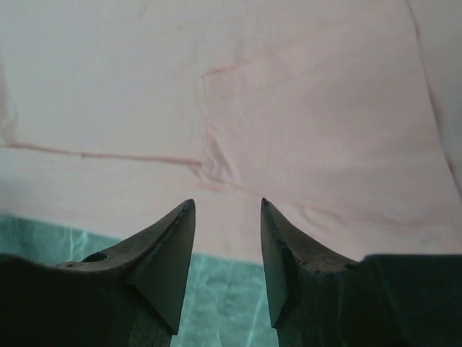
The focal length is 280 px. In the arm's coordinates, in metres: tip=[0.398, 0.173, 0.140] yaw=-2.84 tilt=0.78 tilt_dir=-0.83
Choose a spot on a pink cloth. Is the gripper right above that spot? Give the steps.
Pink cloth: pixel (321, 123)
Where the gripper would land: (286, 168)
Offset right in the image ≈ 0.030 m
Offset up in the image ≈ 0.042 m
Image right, in the arm's axes = (cos(yaw), sin(yaw)) = (cos(-2.84), sin(-2.84)) = (-0.955, -0.297)
Image up, in the arm's axes = (-sin(yaw), cos(yaw)) = (0.297, -0.955)
Move = offset right · image right + offset up · image up = 0.030 · (-0.955, -0.297) + 0.042 · (0.297, -0.955) = (-0.016, -0.049) m
Goal = tip + move = (0.398, 0.173) + (-0.016, -0.049) = (0.382, 0.124) m
Length of the move = √((-0.016)² + (-0.049)²) = 0.052 m
Lined up (within 0.02 m)? 0.052 ≥ 0.02, so no
